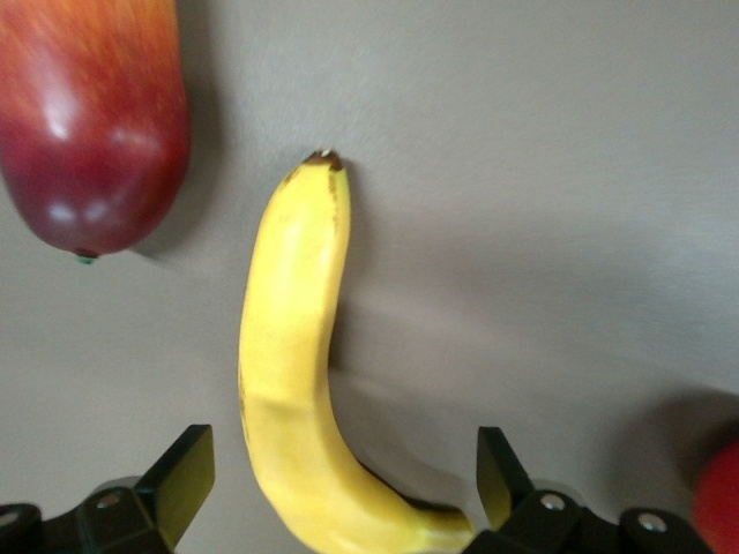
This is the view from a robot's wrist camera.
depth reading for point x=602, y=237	19 centimeters
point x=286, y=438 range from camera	18 centimeters
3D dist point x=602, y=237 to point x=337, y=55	13 centimeters
